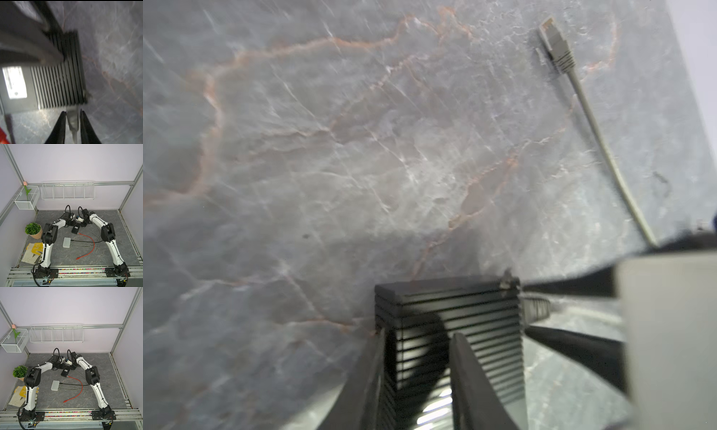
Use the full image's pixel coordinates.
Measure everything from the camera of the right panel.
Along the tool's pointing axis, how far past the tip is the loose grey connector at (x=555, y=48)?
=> 6.8 in forward.
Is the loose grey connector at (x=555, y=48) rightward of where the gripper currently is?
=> Yes.
